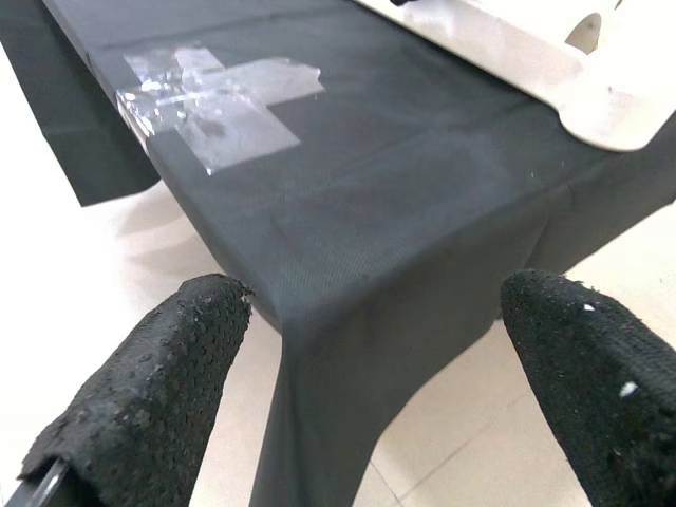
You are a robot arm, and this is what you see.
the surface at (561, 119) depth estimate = 294 mm
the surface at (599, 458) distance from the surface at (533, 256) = 230 mm
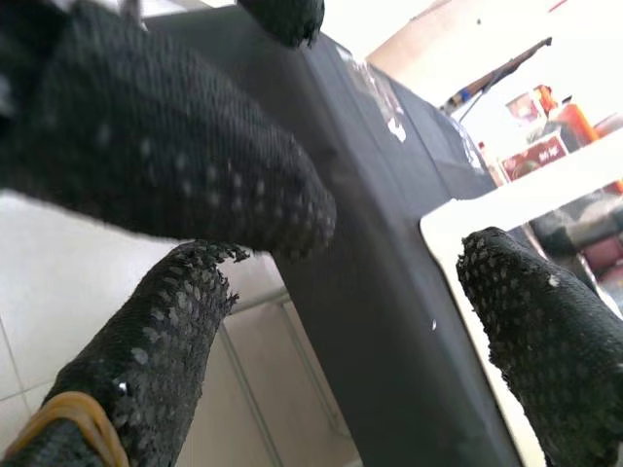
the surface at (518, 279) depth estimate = 75 mm
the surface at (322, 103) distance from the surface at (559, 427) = 298 mm
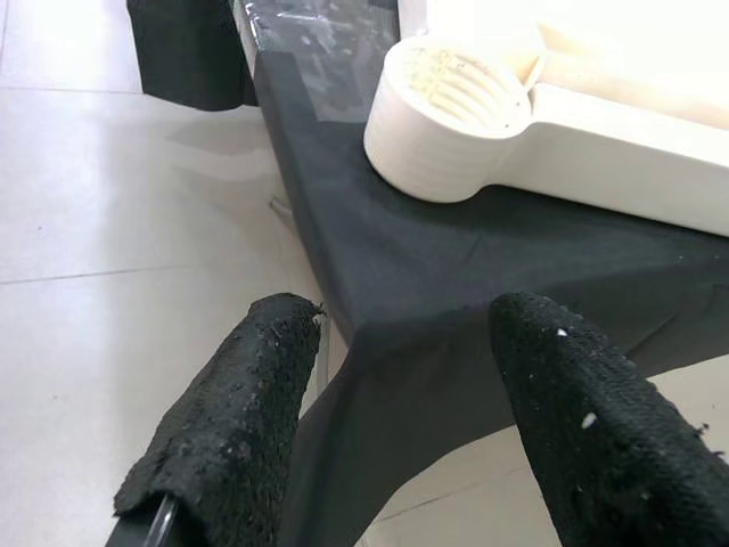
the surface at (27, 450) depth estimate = 655 mm
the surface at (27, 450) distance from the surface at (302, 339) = 778 mm
